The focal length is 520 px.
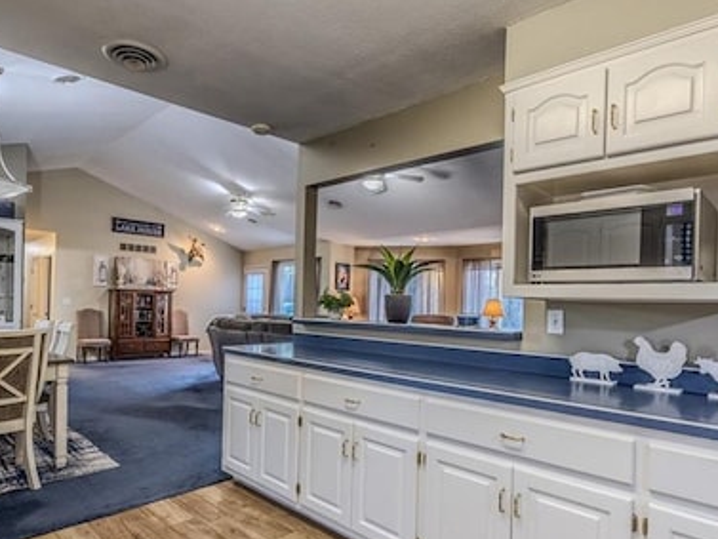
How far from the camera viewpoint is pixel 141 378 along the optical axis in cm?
711

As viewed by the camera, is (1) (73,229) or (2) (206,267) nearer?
(1) (73,229)

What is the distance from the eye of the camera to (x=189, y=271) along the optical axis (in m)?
10.8

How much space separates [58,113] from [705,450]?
21.5ft

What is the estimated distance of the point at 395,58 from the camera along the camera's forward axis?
259 centimetres

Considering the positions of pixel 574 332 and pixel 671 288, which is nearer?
pixel 671 288

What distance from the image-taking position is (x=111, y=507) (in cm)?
273

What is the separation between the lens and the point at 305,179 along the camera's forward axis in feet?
12.7

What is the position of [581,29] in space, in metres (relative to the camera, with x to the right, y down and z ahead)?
(0.87, -0.93, 2.12)

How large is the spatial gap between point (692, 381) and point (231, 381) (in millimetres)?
2289

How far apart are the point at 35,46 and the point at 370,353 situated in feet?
7.68

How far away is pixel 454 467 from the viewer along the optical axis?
75.6 inches

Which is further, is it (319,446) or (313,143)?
(313,143)

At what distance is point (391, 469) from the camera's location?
213cm

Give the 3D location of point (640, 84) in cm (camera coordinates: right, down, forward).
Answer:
(97, -63, 188)

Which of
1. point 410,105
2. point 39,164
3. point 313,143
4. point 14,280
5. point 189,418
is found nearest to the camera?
point 410,105

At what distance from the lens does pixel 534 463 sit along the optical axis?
171cm

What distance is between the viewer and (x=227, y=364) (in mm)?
3032

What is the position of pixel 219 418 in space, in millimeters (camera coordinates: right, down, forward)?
(-1341, 1434, 4809)

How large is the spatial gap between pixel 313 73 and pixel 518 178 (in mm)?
1262

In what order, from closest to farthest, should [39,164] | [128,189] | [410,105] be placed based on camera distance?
1. [410,105]
2. [39,164]
3. [128,189]

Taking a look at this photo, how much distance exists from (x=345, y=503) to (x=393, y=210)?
237 inches

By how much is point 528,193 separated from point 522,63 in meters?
0.55
